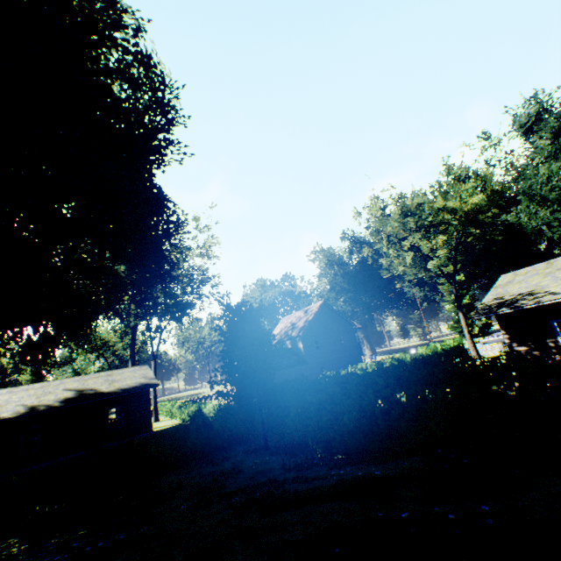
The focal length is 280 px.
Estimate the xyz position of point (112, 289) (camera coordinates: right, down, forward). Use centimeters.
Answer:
(-1414, 78, 2362)

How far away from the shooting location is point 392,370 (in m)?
10.8

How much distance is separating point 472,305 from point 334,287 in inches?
1212

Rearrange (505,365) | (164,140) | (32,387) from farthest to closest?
(32,387) → (164,140) → (505,365)

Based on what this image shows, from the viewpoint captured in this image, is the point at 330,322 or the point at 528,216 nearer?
the point at 330,322

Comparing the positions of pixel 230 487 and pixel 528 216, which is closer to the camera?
pixel 230 487

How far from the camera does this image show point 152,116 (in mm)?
14352

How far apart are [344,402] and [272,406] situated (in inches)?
252

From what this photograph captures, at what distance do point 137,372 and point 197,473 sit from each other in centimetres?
1558

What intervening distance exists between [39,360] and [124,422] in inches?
299

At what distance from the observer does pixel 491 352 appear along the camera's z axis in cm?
3206

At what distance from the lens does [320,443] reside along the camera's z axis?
1240 cm

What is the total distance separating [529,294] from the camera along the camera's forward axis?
13797mm

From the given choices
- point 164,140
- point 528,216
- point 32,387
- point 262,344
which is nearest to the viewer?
point 164,140

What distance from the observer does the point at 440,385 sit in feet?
26.7

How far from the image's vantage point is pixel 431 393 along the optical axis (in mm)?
8422

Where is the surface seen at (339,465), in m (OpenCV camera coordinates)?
(2.20, 6.89, 10.42)

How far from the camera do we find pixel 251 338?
50.3ft

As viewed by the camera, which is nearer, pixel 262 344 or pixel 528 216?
pixel 262 344

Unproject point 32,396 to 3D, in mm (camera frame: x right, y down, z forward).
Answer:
(-18746, 8792, 21234)

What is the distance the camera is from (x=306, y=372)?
35.9 m

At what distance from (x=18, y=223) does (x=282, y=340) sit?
108 feet

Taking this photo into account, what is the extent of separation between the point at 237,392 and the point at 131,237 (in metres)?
11.4
